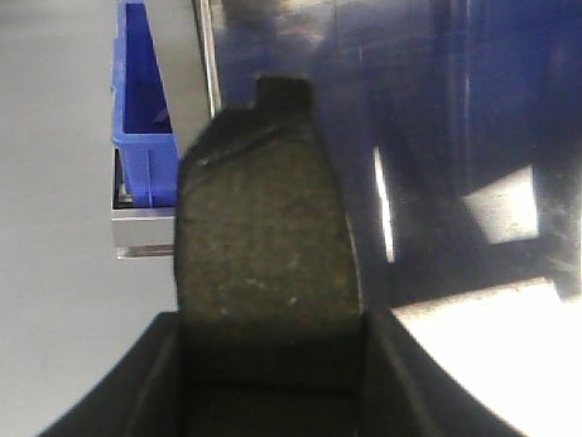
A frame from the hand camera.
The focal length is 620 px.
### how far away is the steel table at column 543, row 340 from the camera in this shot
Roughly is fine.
It's 0.35 metres away.

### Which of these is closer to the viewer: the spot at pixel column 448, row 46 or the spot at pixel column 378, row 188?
I'd say the spot at pixel column 378, row 188.

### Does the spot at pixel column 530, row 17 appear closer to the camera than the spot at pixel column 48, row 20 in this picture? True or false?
True.

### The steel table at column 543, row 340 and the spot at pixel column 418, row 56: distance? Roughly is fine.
0.26 metres or so.

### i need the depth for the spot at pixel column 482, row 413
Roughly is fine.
Depth: 0.08 metres.

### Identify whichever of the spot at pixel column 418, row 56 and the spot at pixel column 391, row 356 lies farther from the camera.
The spot at pixel column 418, row 56 is farther.

